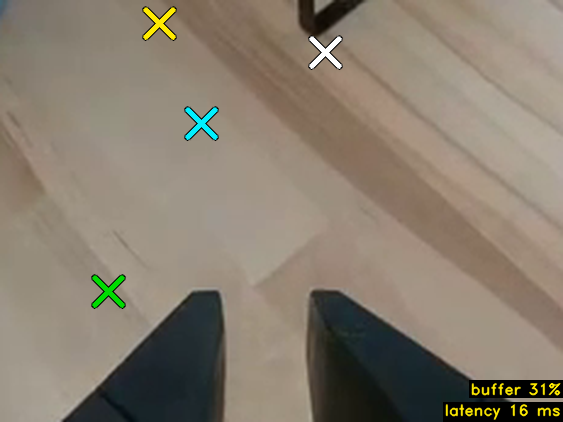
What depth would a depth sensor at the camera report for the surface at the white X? The depth of the surface at the white X is 16.2 inches.
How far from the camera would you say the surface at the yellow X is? Looking through the camera, the surface at the yellow X is about 16.6 inches away.
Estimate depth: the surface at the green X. In this image, the depth of the surface at the green X is roughly 14.3 inches.
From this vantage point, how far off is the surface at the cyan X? From the look of it, the surface at the cyan X is 15.6 inches from the camera.
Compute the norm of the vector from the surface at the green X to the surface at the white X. The 3D distance between the surface at the green X and the surface at the white X comes to 6.4 inches.
